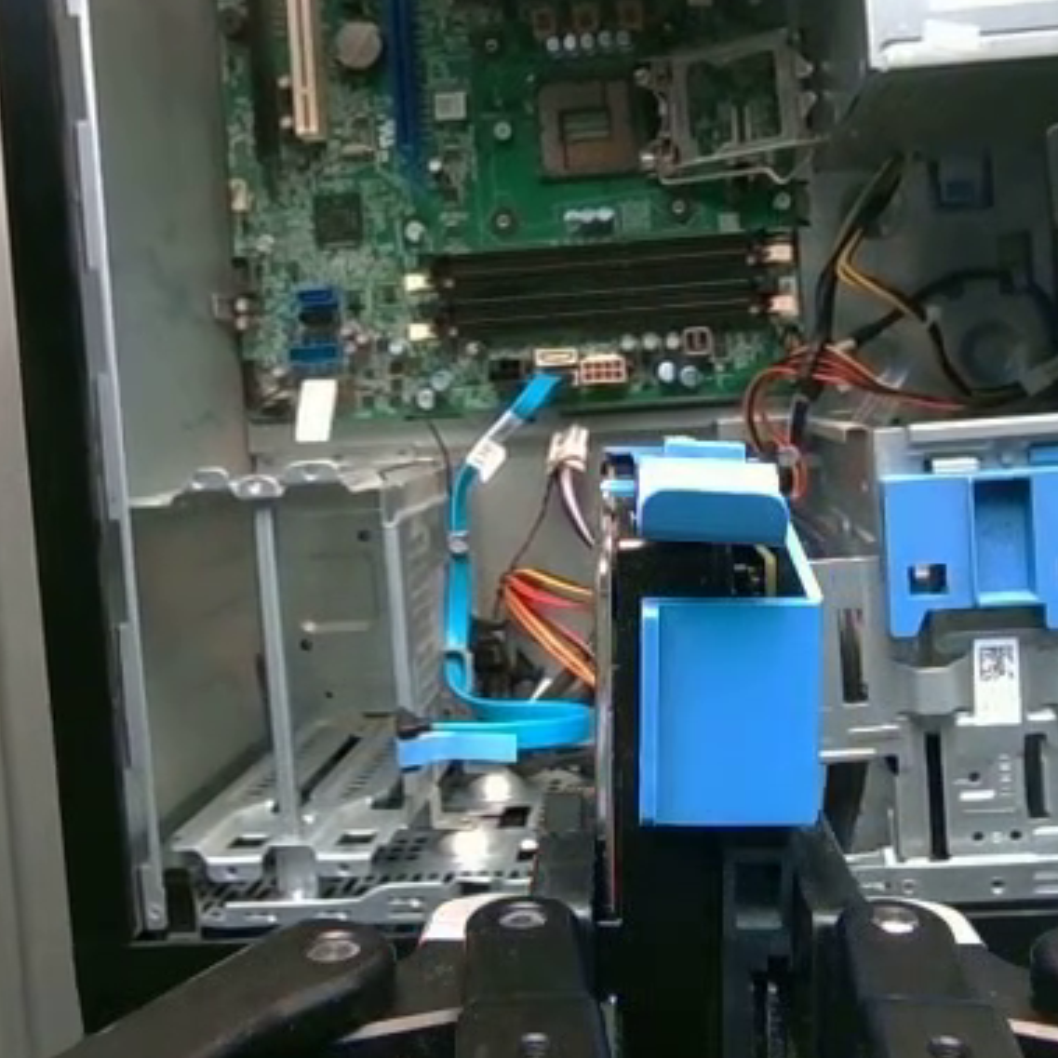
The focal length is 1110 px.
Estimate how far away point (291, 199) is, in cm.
47.5
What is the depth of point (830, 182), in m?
0.471
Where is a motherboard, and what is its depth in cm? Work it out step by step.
Pixel: (515, 73)
Edges: (230, 138), (804, 111)
Apparent size = sqrt((804 - 230)^2 + (138 - 111)^2) = 575 px
Actual size: about 24.4 cm
Depth = focal length * actual size / apparent size = 1110 * 24.4 / 575 = 47.1 cm
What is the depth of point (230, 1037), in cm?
8.9
